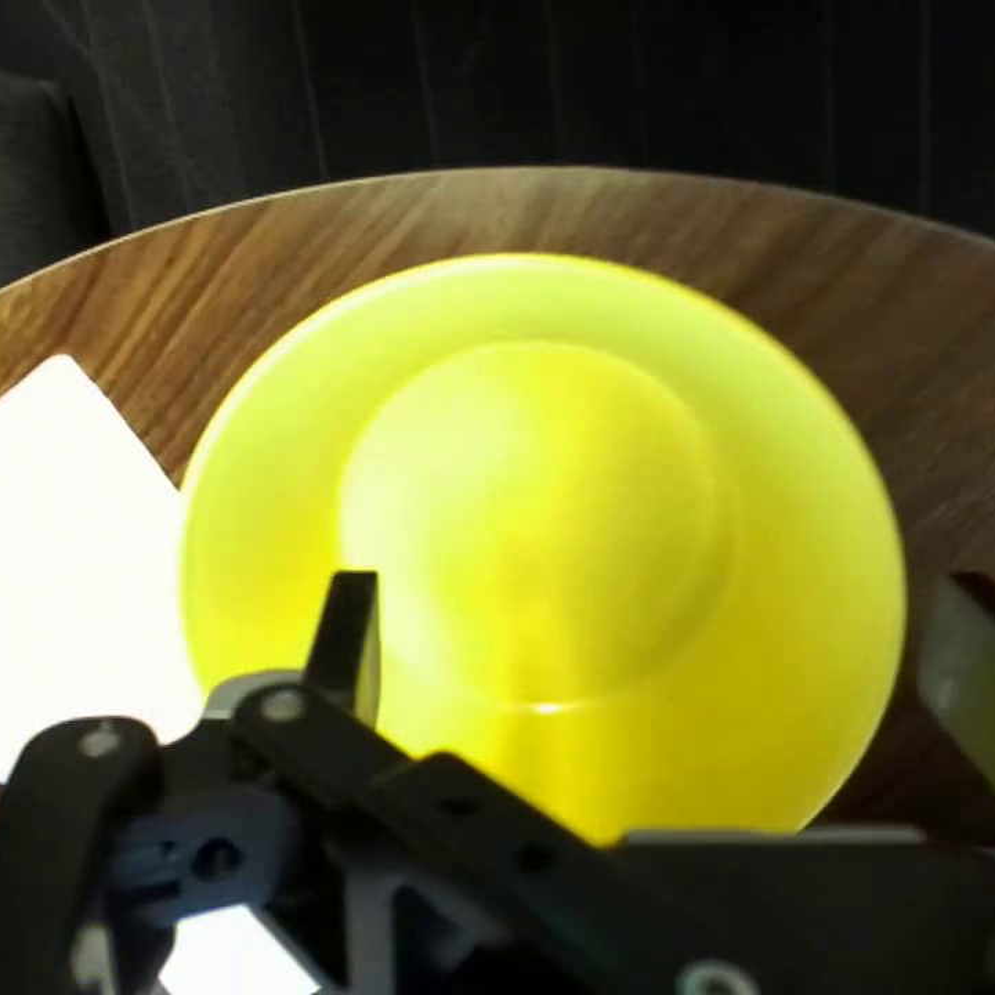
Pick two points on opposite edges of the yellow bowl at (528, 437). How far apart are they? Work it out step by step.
Actual size ~ 16.8 cm
Opposite edges: (227, 400), (897, 666)
Size in pixels = sqrt((897 - 227)**2 + (666 - 400)**2) = 721 px
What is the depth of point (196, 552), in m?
0.251
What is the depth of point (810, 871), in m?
0.092
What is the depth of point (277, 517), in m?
0.274
